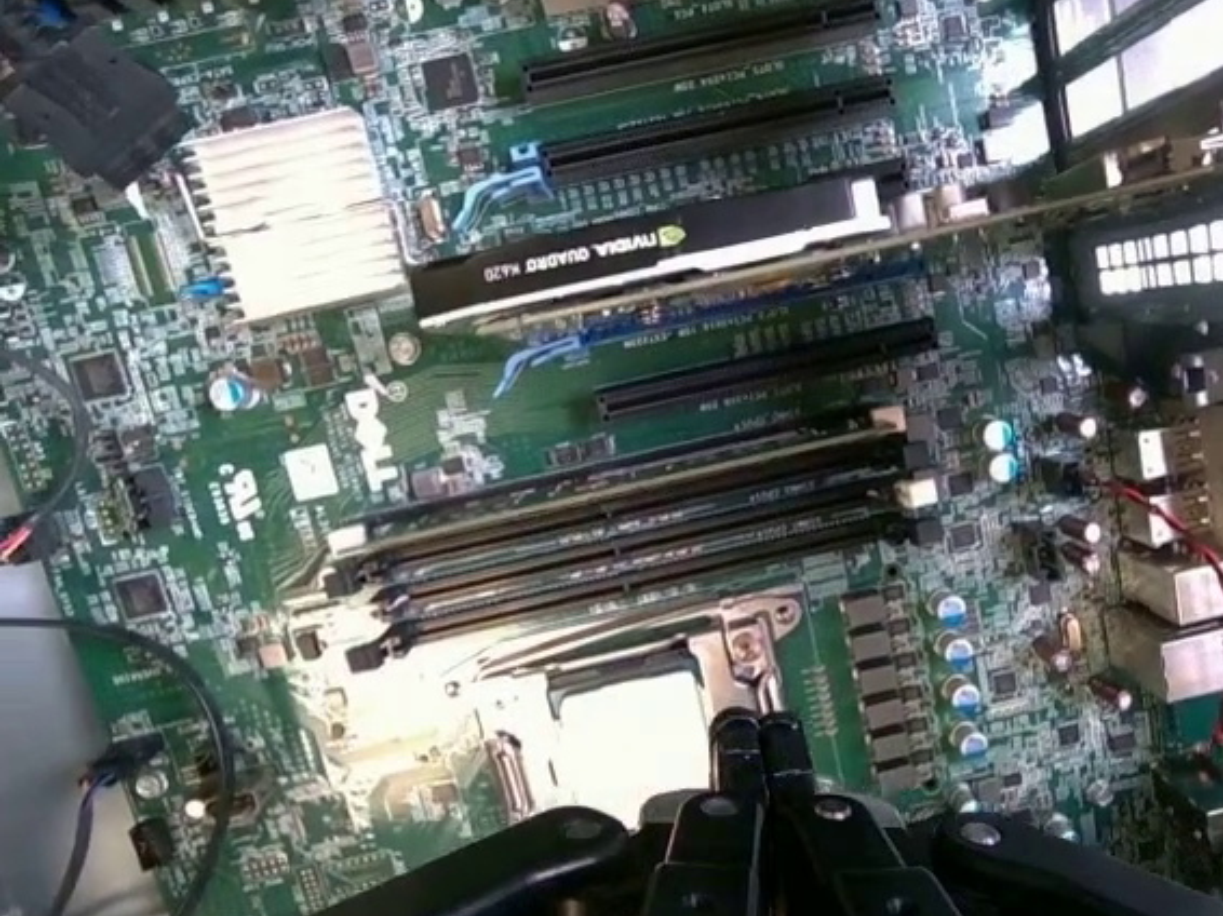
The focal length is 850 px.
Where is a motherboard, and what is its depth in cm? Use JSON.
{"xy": [472, 519], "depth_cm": 19.7}
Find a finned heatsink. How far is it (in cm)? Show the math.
Location: (290, 204)
Edges: (272, 123), (314, 308)
Span in pixels = √((314 − 272)² + (308 − 123)²) = 190 px
Real span ≈ 4.5 cm
Distance = focal length × real span ÷ span in pixels = 850 × 4.5 ÷ 190 = 20.1 cm
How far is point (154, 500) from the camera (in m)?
0.221
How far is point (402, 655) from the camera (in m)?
0.222
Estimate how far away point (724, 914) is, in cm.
7.8
